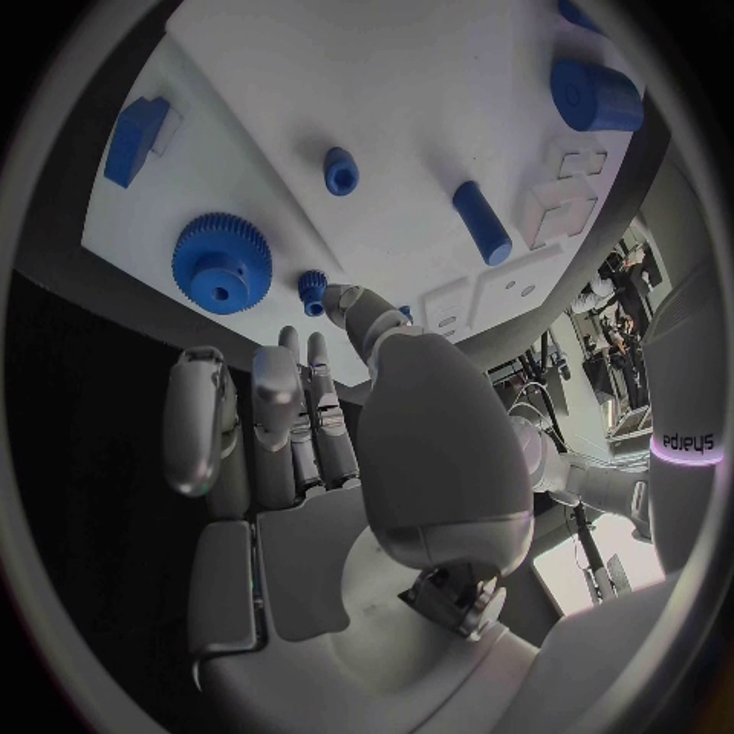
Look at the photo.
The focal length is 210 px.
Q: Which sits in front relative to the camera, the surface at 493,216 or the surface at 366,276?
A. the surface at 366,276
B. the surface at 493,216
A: B. the surface at 493,216
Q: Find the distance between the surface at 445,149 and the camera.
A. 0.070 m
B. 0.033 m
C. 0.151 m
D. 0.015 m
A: A. 0.070 m
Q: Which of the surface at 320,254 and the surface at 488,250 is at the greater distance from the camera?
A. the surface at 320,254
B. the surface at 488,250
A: A. the surface at 320,254
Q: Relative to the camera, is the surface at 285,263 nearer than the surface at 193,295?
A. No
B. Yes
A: A. No
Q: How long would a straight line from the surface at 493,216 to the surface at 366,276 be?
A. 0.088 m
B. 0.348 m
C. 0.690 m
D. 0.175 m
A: A. 0.088 m
